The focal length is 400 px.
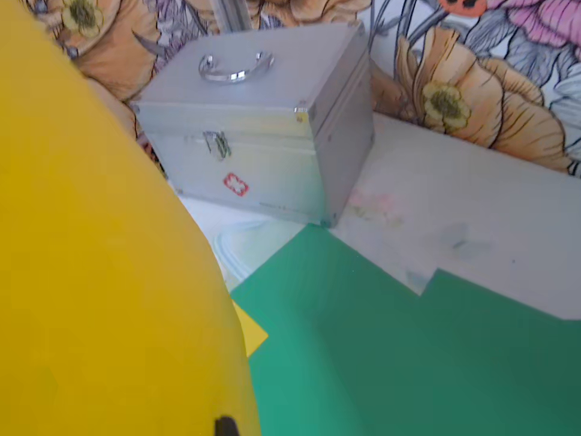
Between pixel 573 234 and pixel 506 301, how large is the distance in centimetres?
9.5

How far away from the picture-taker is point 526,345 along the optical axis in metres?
0.380

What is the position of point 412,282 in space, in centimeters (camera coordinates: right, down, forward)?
(11.5, 5.9, 43.4)

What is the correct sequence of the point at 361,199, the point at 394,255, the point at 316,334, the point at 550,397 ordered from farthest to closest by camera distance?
the point at 361,199, the point at 394,255, the point at 316,334, the point at 550,397

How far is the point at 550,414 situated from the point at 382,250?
18.1cm

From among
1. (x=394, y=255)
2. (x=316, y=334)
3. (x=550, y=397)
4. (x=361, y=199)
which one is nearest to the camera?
(x=550, y=397)

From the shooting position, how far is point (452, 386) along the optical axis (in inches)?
14.53

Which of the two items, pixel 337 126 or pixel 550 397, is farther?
pixel 337 126

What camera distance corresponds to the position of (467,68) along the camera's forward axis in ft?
1.581

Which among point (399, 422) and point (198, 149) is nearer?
point (399, 422)

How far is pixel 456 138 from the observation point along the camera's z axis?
0.552 metres

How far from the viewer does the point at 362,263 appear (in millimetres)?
459

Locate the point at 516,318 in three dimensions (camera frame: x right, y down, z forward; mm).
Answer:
(188, 80, 396)

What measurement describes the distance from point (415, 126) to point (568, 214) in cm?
19.4

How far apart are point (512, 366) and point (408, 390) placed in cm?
8.2

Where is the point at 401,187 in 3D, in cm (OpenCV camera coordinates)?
(12.5, -3.4, 51.6)

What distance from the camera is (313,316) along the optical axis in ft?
1.410

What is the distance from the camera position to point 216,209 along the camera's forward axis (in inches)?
22.02

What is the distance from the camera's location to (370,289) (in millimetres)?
437

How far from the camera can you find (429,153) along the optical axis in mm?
542

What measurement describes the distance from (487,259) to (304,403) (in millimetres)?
219

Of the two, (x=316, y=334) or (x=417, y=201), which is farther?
(x=417, y=201)

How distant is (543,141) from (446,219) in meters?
0.124
